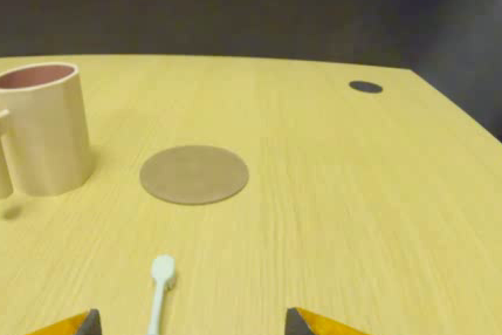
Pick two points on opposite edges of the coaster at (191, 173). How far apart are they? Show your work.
Actual span ≈ 8.6 cm
Opposite edges: (141, 175), (248, 175)
Span in the image = 248 - 141 = 107 px
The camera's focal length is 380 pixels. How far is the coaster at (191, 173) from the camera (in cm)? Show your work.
Depth = focal length · actual span / span in the image = 380 · 8.6 / 107 = 30.5 cm
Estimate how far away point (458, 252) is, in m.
0.193
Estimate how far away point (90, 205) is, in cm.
26.0
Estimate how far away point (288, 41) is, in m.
0.617
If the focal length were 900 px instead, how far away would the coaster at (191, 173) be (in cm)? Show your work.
Depth = focal length · actual span / span in the image = 900 · 8.6 / 107 = 72.3 cm
